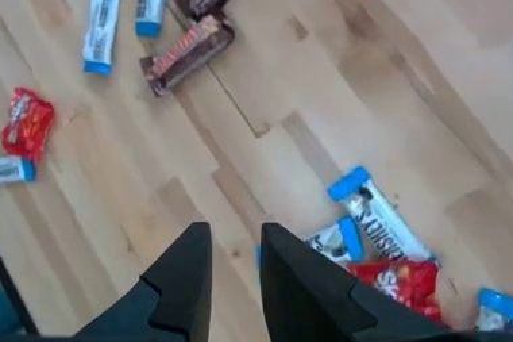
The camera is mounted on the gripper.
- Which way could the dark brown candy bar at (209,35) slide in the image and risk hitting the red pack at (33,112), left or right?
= left
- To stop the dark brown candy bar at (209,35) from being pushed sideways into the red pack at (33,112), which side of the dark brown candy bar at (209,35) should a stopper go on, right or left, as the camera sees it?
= left
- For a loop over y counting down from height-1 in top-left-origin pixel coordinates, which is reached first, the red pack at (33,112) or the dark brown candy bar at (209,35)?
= the red pack
